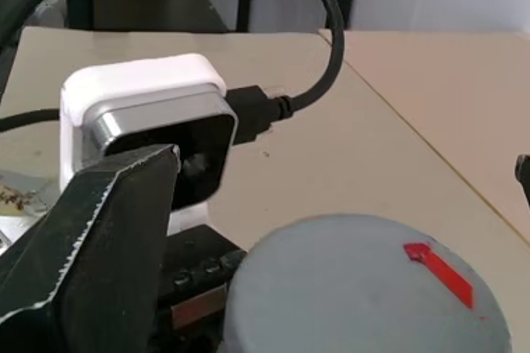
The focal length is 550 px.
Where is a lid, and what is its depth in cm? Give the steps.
Location: (367, 321)
Edges: (227, 299), (511, 349)
Apparent size = √((511 - 227)² + (349 - 299)²) = 288 px
Actual size ≈ 4.9 cm
Depth = focal length × actual size / apparent size = 550 × 4.9 / 288 = 9.4 cm
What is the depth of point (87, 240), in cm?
6.5
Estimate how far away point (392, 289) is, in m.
0.096
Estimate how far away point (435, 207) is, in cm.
45.3
